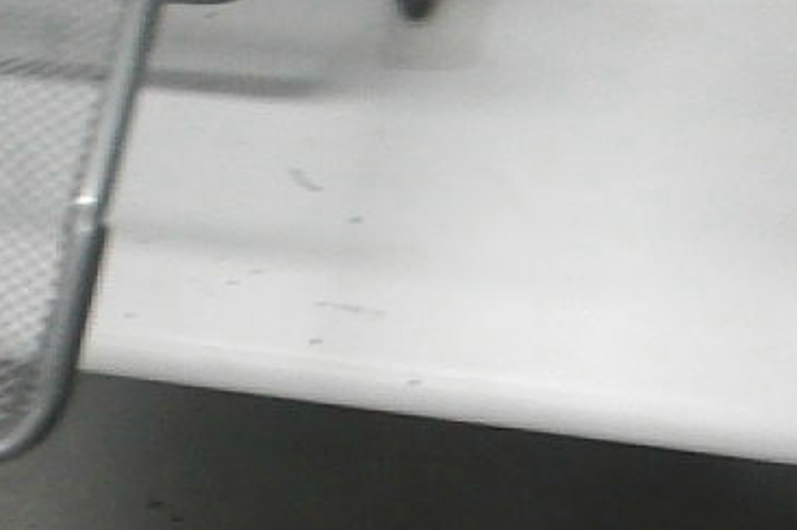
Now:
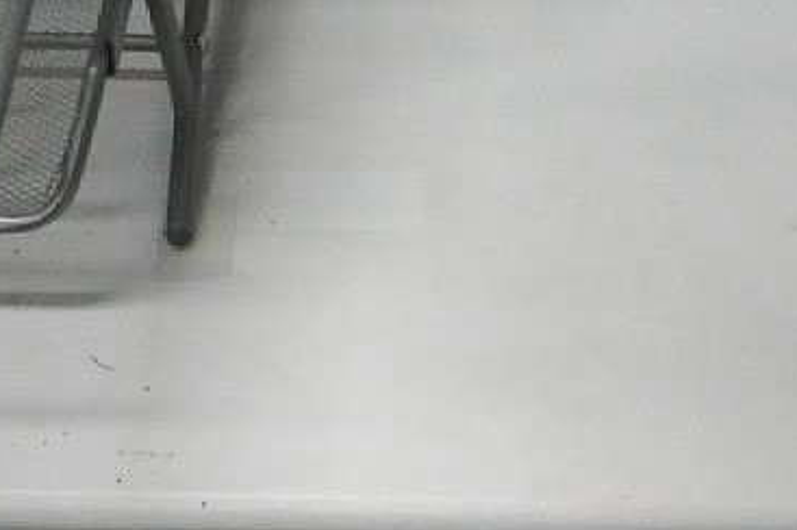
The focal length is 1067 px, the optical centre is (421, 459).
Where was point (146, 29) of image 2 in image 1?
out of view
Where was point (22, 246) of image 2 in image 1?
[220, 11]
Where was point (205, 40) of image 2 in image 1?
out of view
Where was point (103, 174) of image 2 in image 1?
out of view
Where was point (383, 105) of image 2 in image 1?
out of view
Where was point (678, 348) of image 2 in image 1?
out of view
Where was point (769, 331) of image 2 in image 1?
out of view
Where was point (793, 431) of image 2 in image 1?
out of view
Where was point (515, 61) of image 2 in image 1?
out of view
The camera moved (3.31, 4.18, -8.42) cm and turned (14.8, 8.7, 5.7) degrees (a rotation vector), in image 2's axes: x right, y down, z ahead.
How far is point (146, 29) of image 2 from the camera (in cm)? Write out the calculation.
In image 1: out of view, so can't triangulate
Depth ~ 44.2 cm
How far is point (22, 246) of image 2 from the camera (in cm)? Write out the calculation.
In image 1: (220, 11)
Lens distortion: small
Corrected for the turn = (220, 11) rotated by (-14.8, -8.7, -5.7) degrees = (36, 327)
Disparity in y = 327 - 246 = 81 px
Pixels from centre = 327 - 459 = -132 px
Depth = (focal length * move down - pixels from centre * move ahead) / disparity = (1067 * 4.18 - (-132) * (-8.42)) / 81 = (4460.06 - 1111.44) / 81 = 3348.62 / 81 = 41.3 cm
